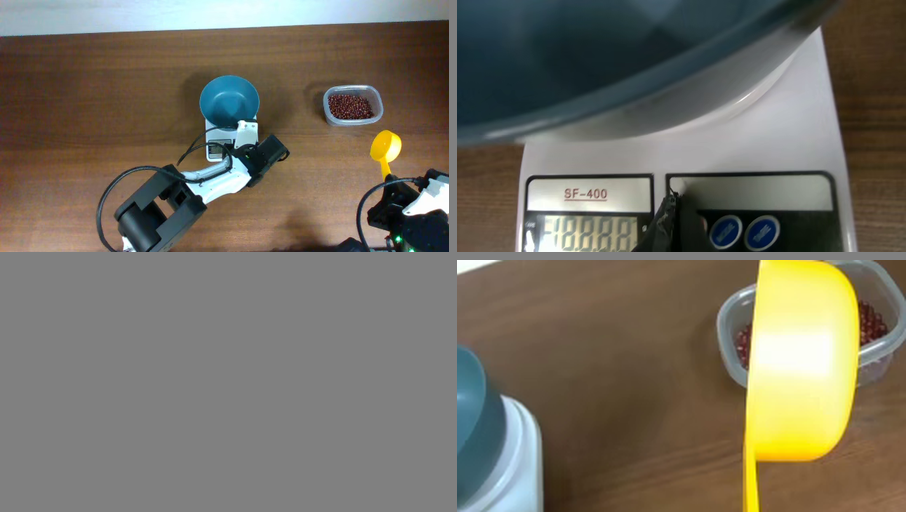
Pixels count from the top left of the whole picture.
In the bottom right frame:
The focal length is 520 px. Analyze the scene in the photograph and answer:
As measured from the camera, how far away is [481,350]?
2.155 feet

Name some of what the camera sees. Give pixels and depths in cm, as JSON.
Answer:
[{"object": "yellow scoop", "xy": [804, 371], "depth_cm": 12.4}]

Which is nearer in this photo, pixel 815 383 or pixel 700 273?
pixel 815 383

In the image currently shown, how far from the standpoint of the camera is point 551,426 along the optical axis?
21.79 inches

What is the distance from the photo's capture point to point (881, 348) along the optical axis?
0.396m

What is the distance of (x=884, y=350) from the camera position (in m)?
0.396

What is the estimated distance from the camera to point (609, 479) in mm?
494

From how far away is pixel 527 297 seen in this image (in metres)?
0.693

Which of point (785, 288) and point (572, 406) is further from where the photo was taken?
point (572, 406)

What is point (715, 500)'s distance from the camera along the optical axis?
0.448 meters

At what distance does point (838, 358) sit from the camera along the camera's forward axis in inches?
4.89

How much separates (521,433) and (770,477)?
235mm

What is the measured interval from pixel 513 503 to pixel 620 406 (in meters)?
0.131

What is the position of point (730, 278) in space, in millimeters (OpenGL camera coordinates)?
(59, 126, -603)

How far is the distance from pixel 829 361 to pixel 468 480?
395mm

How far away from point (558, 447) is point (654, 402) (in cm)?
10.2

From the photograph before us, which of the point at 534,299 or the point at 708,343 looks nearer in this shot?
the point at 708,343

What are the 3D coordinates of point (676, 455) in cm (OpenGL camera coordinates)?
(-0.2, -6.3, -48.5)
